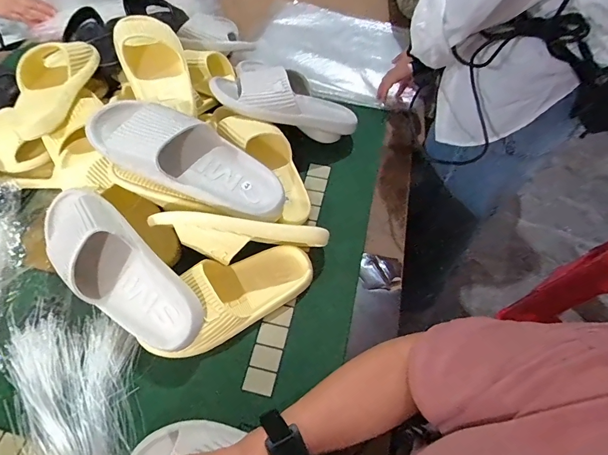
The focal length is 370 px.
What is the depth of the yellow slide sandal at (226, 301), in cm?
51.4
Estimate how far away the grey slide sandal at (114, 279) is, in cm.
47.9
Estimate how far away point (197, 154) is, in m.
0.487
